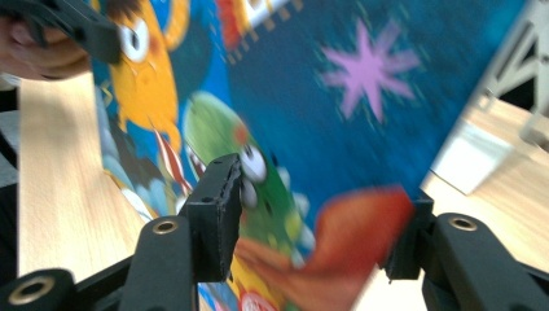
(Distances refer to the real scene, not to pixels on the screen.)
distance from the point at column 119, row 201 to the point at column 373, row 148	0.204 m
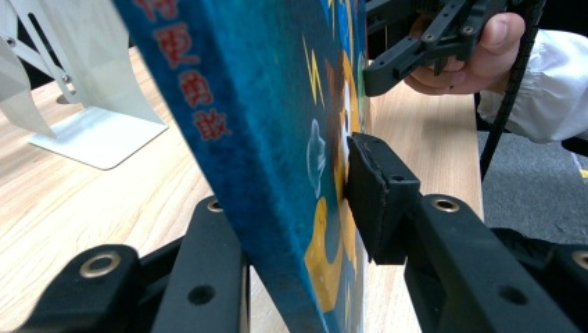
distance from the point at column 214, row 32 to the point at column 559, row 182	1.604 m
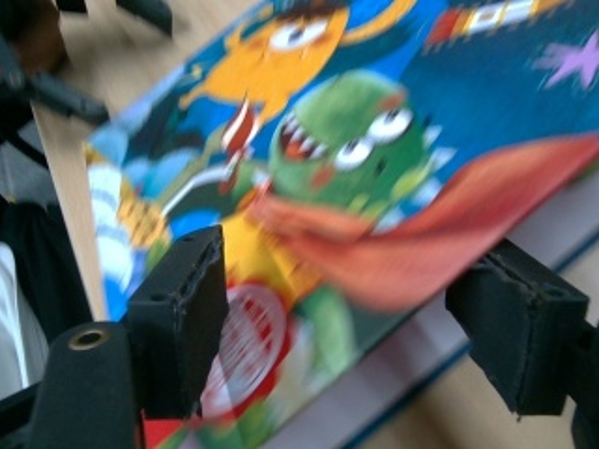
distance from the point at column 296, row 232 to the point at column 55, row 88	0.183 m
